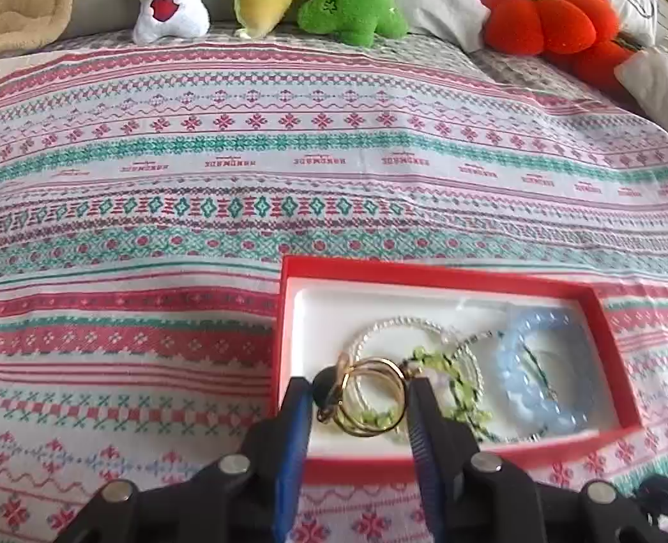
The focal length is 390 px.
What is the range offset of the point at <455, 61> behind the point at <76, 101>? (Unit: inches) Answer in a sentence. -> Compared with the point at <76, 101>, the point at <455, 61> is farther from the lens by 9.8 inches.
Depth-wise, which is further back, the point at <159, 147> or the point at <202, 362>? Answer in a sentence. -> Between the point at <159, 147> and the point at <202, 362>, the more distant from the lens is the point at <159, 147>.
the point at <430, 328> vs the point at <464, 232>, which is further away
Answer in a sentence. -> Of the point at <430, 328> and the point at <464, 232>, the more remote from the camera is the point at <464, 232>.
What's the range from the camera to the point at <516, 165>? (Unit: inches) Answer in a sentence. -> The camera is separated from the point at <516, 165> by 13.7 inches.
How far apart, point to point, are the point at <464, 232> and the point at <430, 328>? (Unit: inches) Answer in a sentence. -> The segment joining the point at <464, 232> and the point at <430, 328> has a length of 4.1 inches.
